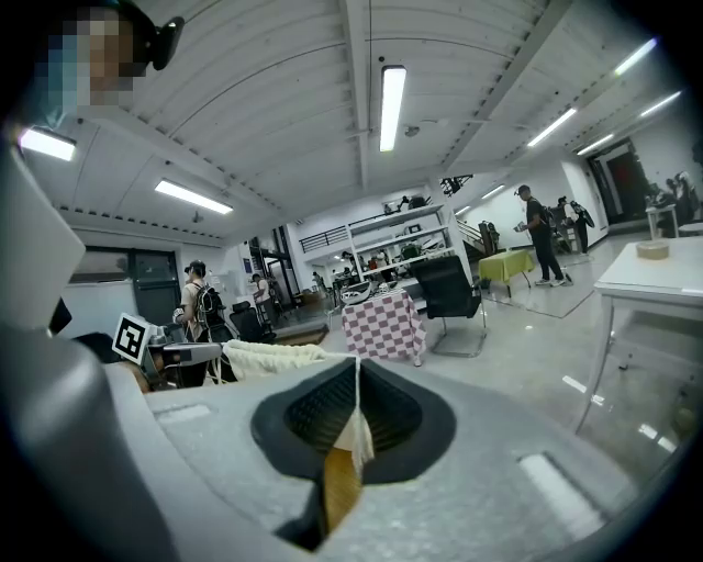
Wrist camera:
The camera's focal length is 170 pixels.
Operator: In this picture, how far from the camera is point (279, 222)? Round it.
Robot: 138 inches
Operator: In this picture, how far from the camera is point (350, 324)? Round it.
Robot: 59 inches
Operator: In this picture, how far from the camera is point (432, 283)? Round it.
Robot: 58 inches
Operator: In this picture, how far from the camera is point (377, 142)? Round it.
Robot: 84 inches
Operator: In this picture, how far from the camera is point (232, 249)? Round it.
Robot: 159 inches
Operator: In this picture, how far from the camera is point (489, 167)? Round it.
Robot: 119 inches
